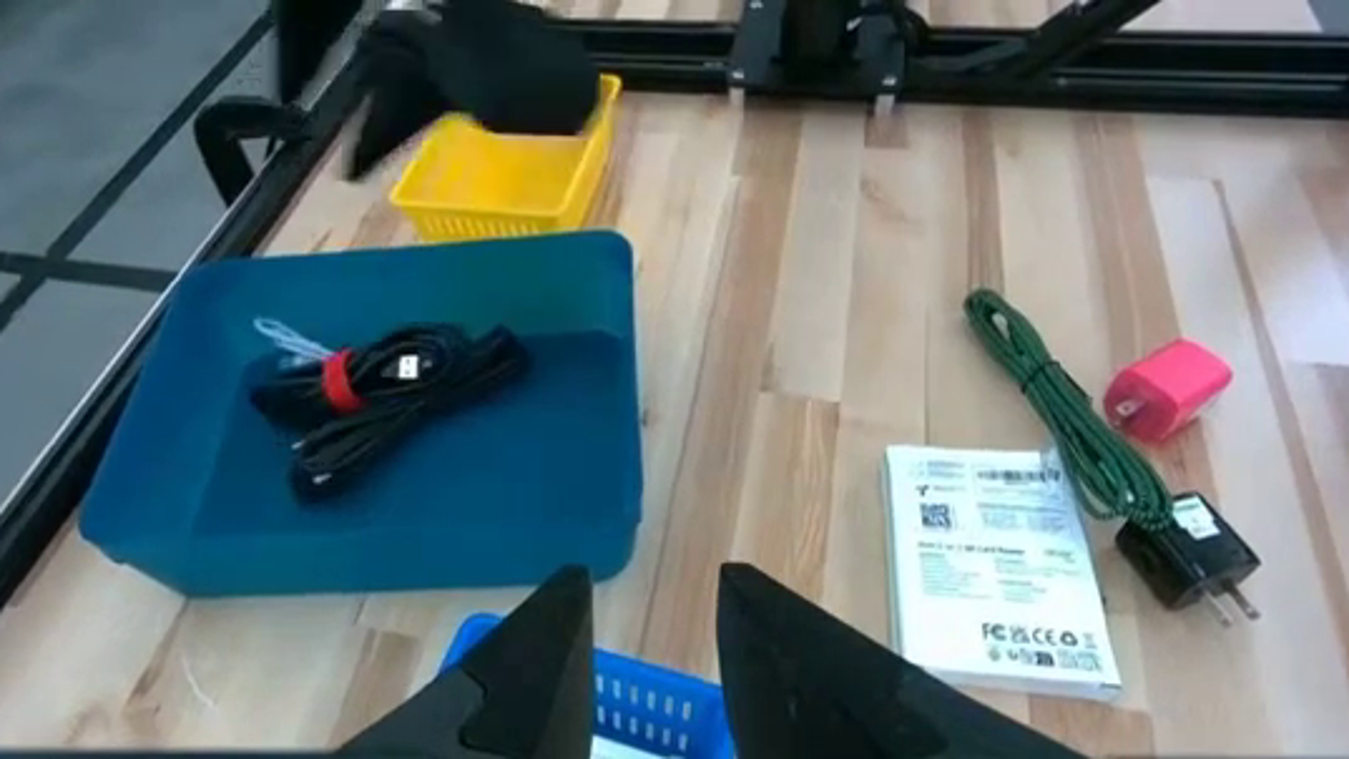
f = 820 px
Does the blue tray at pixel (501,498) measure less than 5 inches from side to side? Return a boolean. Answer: False
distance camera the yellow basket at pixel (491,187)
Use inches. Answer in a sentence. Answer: The yellow basket at pixel (491,187) has a depth from the camera of 23.3 inches.
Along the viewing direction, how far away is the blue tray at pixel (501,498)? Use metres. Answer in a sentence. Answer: The camera sees the blue tray at pixel (501,498) at a depth of 0.428 metres.
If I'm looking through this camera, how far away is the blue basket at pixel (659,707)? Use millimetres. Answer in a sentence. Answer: Measured from the camera, the blue basket at pixel (659,707) is 312 millimetres away.
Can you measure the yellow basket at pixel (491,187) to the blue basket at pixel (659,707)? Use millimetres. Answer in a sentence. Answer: The segment joining the yellow basket at pixel (491,187) and the blue basket at pixel (659,707) has a length of 418 millimetres.
